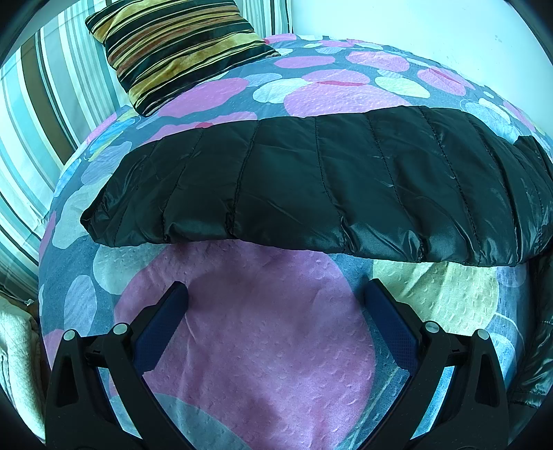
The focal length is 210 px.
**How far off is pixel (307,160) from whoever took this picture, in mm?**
About 132 millimeters from the camera.

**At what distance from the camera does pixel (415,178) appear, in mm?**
Maybe 113 millimeters.

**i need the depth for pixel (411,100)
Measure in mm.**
Roughly 219 millimeters from the viewpoint.

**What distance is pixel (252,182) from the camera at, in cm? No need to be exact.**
12 centimeters.

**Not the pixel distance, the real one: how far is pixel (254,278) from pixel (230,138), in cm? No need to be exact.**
The distance is about 11 centimeters.

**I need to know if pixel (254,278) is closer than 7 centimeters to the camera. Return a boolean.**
False

